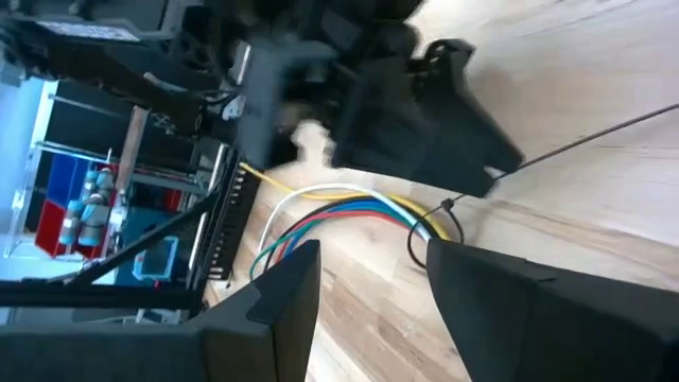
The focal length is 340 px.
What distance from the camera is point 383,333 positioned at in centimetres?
28.5

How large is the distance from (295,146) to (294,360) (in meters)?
0.121

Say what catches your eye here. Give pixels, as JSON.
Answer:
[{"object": "thin black zip tie", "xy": [430, 230]}]

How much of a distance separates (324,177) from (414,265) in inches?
7.01

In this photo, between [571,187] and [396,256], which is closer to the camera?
[571,187]

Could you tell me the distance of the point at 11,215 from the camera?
2.880 m

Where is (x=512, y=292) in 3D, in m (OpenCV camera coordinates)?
(0.034, 0.019, 0.067)

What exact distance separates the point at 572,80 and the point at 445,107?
7.6 cm

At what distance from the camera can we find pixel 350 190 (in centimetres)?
36.3

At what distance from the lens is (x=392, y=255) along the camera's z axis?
294mm

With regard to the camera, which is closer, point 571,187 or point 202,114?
point 571,187

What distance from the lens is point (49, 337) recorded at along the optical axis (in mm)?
37

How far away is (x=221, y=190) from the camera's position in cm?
69.7

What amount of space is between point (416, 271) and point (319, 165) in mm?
202

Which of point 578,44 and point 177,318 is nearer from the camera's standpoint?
point 578,44

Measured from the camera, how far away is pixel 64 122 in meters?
2.646

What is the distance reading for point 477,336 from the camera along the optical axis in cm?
7.1

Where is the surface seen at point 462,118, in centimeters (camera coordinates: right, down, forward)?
(7.2, -4.4, 20.2)
